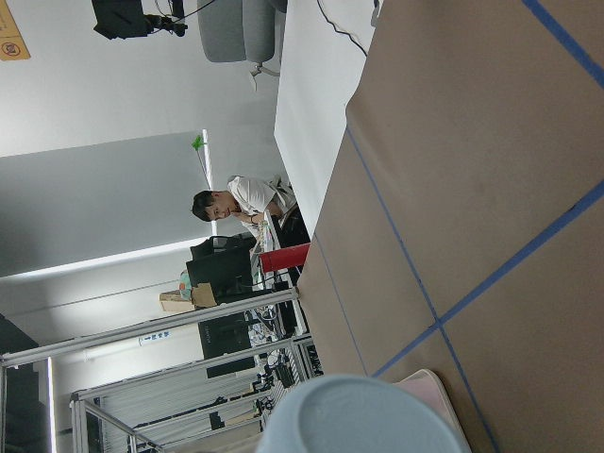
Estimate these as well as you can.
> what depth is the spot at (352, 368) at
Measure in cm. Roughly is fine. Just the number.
108
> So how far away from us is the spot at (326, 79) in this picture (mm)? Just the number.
1157
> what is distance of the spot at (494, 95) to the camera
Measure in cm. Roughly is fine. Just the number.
45
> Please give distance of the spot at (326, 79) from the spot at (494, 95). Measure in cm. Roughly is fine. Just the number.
76
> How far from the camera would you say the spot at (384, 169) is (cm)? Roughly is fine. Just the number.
71
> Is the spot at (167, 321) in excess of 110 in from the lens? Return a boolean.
False
